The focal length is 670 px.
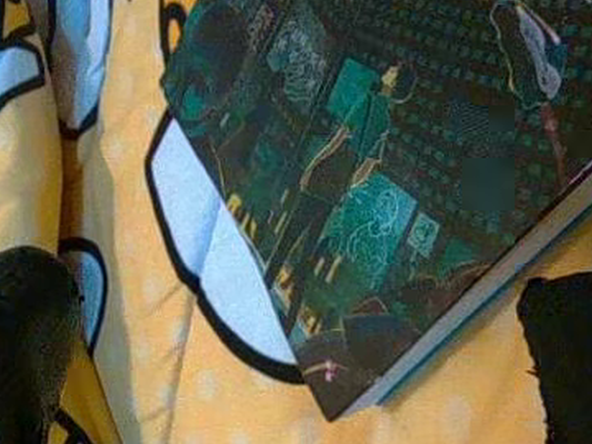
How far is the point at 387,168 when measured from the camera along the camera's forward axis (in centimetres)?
15.4

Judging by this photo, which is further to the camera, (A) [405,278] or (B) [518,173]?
(A) [405,278]

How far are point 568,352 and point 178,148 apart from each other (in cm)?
17.7

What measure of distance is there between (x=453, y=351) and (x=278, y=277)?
0.187 feet

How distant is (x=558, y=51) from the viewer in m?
0.118

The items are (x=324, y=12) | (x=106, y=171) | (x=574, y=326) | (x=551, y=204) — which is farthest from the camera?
(x=106, y=171)

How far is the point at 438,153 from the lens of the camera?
14.1cm

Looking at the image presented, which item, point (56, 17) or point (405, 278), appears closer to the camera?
point (405, 278)

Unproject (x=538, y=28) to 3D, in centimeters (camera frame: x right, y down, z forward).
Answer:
(4.3, -3.4, 12.1)

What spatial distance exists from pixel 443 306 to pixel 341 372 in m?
0.038

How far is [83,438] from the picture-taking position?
0.935 ft

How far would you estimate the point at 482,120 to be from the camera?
5.18 inches

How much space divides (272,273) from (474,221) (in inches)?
2.86

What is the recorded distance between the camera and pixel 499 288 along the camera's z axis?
0.138 m

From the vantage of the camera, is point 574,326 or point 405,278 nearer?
point 574,326

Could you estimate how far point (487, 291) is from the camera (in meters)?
0.138

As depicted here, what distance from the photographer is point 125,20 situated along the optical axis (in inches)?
10.74

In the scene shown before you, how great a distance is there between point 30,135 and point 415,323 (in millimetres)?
223

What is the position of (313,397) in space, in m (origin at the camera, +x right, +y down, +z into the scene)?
(0.004, 0.046, 0.175)

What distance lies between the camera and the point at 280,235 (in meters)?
0.188

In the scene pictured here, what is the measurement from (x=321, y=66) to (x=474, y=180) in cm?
6.0

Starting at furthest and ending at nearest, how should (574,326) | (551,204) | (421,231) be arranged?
(421,231) → (551,204) → (574,326)

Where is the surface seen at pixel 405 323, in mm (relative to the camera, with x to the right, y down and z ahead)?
(24, 22, 148)
